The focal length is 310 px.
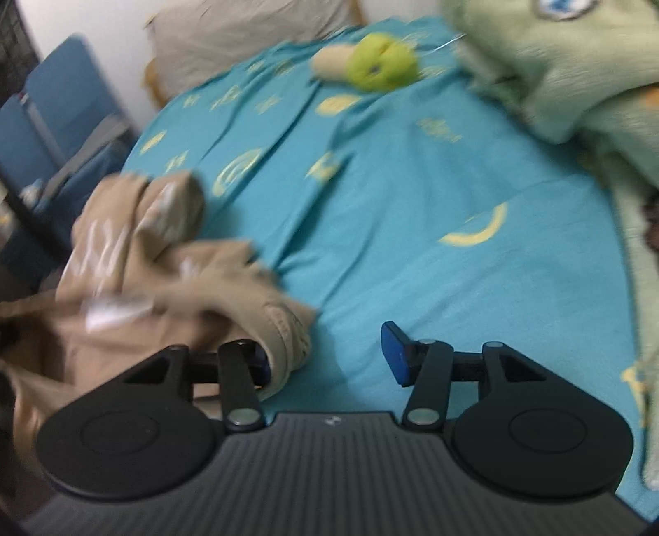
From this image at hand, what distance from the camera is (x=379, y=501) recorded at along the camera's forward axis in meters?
0.04

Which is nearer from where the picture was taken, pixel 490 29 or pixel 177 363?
pixel 177 363

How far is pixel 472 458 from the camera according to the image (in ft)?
0.14

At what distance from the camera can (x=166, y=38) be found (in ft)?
2.45

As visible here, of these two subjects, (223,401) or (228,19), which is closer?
(223,401)

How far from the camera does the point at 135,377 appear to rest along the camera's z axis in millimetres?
69

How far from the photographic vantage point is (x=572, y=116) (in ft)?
0.54

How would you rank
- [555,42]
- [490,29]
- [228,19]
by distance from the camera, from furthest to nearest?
[228,19] → [490,29] → [555,42]

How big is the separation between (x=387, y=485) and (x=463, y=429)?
0.80 inches

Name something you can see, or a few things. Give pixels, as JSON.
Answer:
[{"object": "pale green blanket", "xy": [577, 83]}, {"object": "T-shirt", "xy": [157, 280]}]

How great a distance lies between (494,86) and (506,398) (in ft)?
1.05

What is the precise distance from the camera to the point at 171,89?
0.83m

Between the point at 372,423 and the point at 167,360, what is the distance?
0.06 meters

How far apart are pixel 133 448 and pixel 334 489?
1.53 inches

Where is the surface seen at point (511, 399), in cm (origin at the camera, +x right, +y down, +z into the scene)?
(4.0, 3.1, 5.6)

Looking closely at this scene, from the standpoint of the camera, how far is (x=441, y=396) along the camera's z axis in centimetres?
6.5

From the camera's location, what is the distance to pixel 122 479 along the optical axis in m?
0.03

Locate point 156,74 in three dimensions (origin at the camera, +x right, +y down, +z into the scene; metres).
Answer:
(-0.652, -0.675, 0.824)
